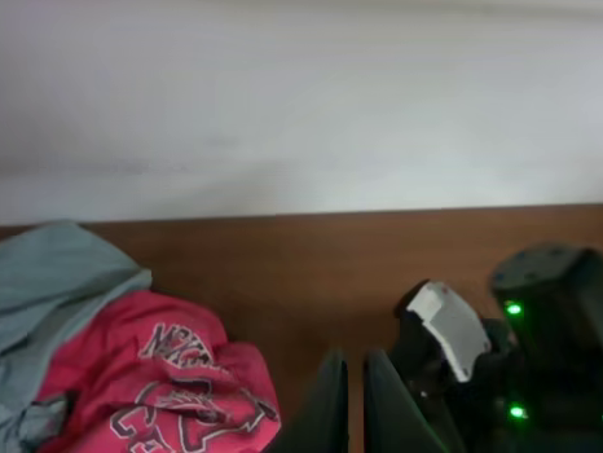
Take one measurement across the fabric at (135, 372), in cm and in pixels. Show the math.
Physical span ≈ 25.4 cm
Opposite edges: (48, 372), (267, 372)
Apparent span = 267 − 48 = 219 px
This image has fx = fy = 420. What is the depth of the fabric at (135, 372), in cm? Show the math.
Distance from the camera = focal length × physical span ÷ apparent span = 420 × 25.4 ÷ 219 = 48.7 cm
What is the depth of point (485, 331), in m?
0.34
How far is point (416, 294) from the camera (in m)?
0.34
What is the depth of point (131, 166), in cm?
54.8
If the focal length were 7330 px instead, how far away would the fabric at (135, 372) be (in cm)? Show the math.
Distance from the camera = focal length × physical span ÷ apparent span = 7330 × 25.4 ÷ 219 = 850.1 cm
